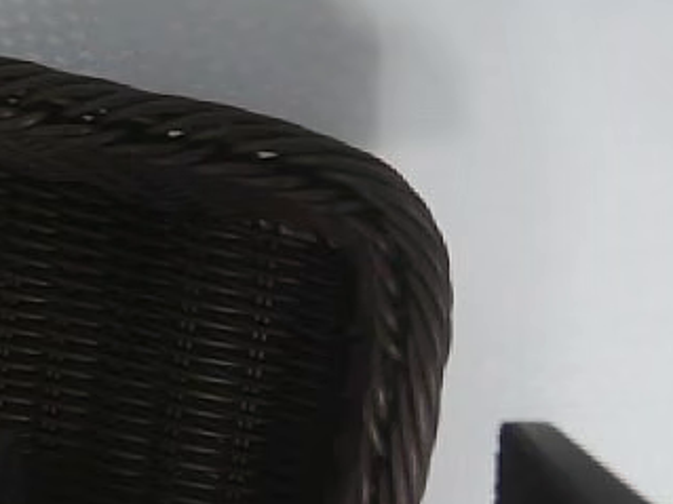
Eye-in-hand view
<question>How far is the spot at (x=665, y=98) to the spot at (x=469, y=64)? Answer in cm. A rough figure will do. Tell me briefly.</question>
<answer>5 cm</answer>
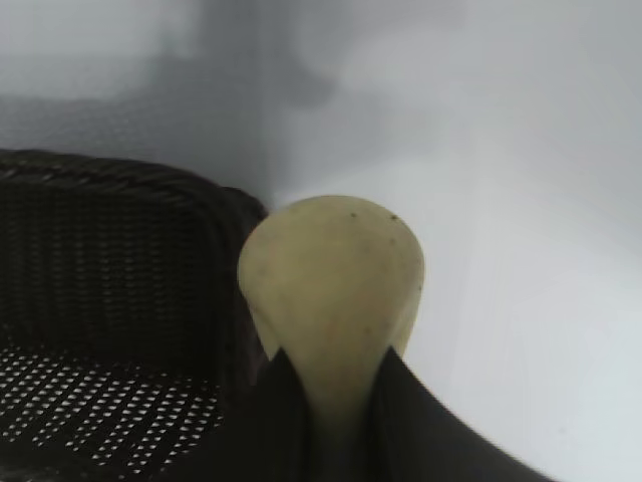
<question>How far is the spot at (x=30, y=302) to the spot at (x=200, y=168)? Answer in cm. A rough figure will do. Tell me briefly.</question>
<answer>16 cm</answer>
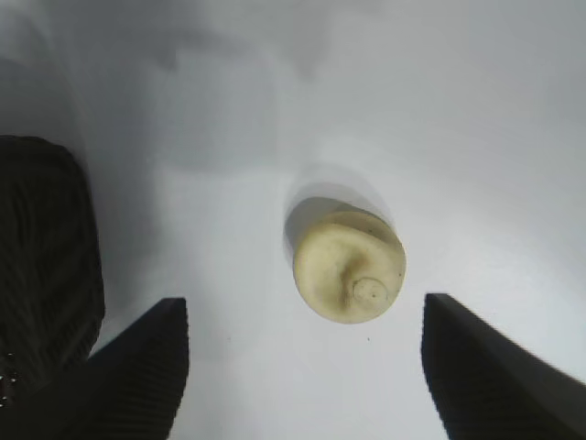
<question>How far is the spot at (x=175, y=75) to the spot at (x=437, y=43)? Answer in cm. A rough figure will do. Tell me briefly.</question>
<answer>14 cm</answer>
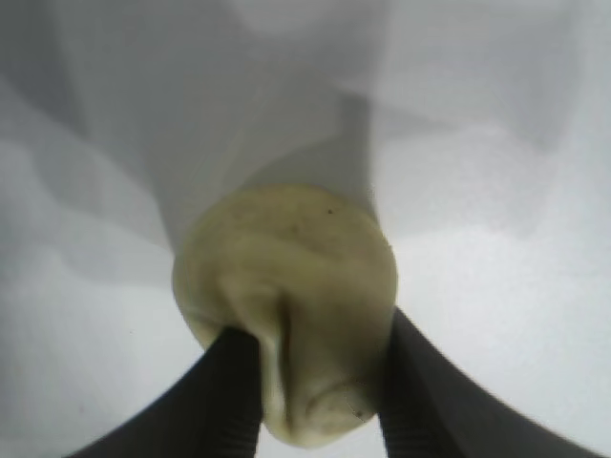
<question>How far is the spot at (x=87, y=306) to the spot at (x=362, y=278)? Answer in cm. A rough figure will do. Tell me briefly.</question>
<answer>8 cm</answer>
